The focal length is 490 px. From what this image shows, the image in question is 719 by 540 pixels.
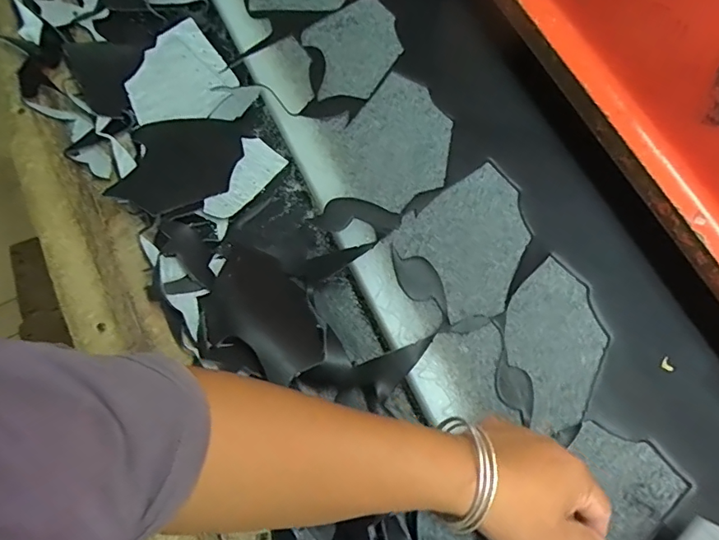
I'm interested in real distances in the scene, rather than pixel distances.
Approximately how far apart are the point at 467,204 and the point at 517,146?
0.085 meters

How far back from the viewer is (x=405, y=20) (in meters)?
0.519

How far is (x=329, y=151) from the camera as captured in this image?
46.2 centimetres

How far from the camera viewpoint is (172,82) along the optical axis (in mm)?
501

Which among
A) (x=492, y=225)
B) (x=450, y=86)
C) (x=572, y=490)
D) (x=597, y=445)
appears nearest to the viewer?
(x=572, y=490)

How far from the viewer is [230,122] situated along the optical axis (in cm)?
50.0

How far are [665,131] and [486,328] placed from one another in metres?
0.212

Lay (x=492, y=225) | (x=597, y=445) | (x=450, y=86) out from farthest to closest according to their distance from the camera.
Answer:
(x=450, y=86)
(x=492, y=225)
(x=597, y=445)

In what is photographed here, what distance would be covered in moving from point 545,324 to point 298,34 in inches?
14.93

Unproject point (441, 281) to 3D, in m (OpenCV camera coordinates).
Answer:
(0.072, 0.010, 0.428)

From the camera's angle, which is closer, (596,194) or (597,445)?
(597,445)

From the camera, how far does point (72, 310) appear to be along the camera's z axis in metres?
0.382

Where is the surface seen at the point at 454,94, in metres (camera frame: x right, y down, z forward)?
(0.097, -0.179, 0.498)

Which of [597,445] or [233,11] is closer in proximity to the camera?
[597,445]

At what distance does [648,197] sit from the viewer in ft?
1.317

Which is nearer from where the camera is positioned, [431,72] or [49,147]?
[49,147]

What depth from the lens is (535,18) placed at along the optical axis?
44.0 cm

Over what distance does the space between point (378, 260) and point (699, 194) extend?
10.20 inches

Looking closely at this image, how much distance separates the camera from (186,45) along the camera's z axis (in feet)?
1.694

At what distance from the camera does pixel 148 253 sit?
423mm

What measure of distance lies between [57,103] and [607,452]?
558 millimetres

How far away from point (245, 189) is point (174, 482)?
0.997 feet

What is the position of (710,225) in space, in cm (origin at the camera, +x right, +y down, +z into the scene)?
(26.8, -3.4, 37.4)
